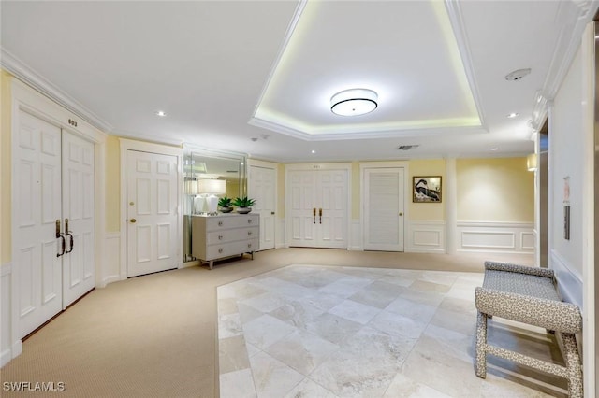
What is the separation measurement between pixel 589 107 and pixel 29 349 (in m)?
4.19

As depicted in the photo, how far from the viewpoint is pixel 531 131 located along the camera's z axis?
3.69 meters

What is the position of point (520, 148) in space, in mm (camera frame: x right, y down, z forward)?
(4292, -989, 4867)

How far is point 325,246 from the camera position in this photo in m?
6.41

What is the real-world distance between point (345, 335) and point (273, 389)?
0.86 m

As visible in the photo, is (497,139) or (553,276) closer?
(553,276)

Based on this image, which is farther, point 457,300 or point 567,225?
point 457,300

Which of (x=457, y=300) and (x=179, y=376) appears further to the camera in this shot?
(x=457, y=300)

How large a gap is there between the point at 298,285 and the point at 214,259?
1.73 m

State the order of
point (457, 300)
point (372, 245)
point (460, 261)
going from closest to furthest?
point (457, 300), point (460, 261), point (372, 245)

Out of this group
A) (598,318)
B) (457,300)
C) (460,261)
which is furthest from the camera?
(460,261)

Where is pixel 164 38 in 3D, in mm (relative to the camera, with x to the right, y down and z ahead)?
(-893, -1060, 1657)

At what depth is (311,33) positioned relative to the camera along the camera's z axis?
1.82 m

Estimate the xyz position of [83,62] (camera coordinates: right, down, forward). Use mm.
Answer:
(-1651, -1049, 1921)

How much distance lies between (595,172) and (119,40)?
9.63 feet

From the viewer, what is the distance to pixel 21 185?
211 centimetres

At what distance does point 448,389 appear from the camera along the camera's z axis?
162cm

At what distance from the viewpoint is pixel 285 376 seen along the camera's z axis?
67.8 inches

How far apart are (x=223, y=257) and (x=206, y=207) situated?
102 centimetres

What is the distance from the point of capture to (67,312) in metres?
2.74

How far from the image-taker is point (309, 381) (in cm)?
168

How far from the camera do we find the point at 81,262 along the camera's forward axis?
3152 millimetres

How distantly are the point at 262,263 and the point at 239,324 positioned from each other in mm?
2345
